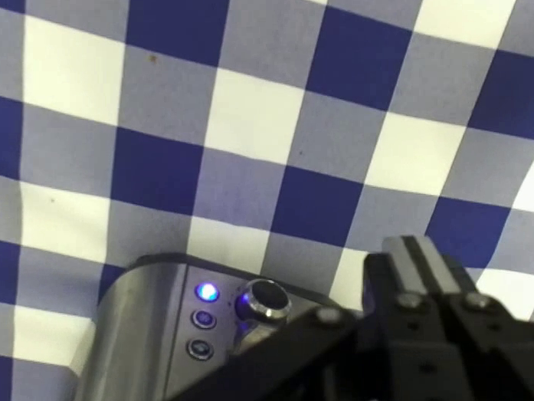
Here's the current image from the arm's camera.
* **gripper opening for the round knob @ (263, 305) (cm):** 2.7
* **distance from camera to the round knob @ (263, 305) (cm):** 27.6
